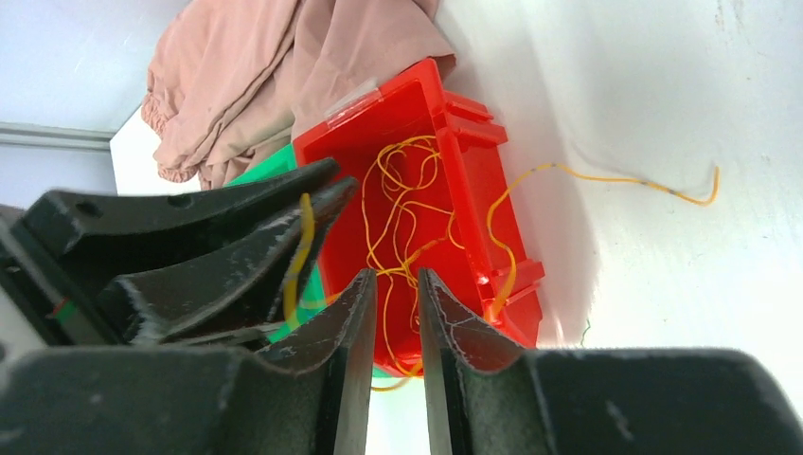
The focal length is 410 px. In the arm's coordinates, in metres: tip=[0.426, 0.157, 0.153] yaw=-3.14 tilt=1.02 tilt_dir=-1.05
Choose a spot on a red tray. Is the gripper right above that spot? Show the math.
Red tray: at (408, 109)
Where the gripper would land: (483, 257)
Error right in the picture: about -0.059 m
Error up in the picture: about 0.083 m
Picture right, in the arm's axes = (cos(yaw), sin(yaw)) = (cos(-3.14), sin(-3.14)) = (-1.000, -0.002)
Picture up, in the arm's axes = (-sin(yaw), cos(yaw)) = (0.002, -1.000)
Move = error right * picture right + error up * picture up = -0.059 * (-1.000, -0.002) + 0.083 * (0.002, -1.000) = (0.059, -0.083) m
Goal = tip + move = (0.426, 0.157) + (0.059, -0.083) = (0.485, 0.074) m
Length of the move = sqrt(0.059^2 + (-0.083)^2) = 0.102 m
Lined up (within 0.02 m)? 0.102 >= 0.02, so no
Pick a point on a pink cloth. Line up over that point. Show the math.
Pink cloth: at (260, 61)
Where the gripper would land: (483, 257)
Error right in the picture: about -0.199 m
Error up in the picture: about 0.141 m
Picture right, in the arm's axes = (cos(yaw), sin(yaw)) = (cos(-3.14), sin(-3.14)) = (-1.000, -0.002)
Picture up, in the arm's axes = (-sin(yaw), cos(yaw)) = (0.002, -1.000)
Move = error right * picture right + error up * picture up = -0.199 * (-1.000, -0.002) + 0.141 * (0.002, -1.000) = (0.199, -0.141) m
Goal = tip + move = (0.426, 0.157) + (0.199, -0.141) = (0.625, 0.016) m
Length of the move = sqrt(0.199^2 + (-0.141)^2) = 0.244 m
Lined up to begin with (within 0.02 m)? 0.244 >= 0.02, so no
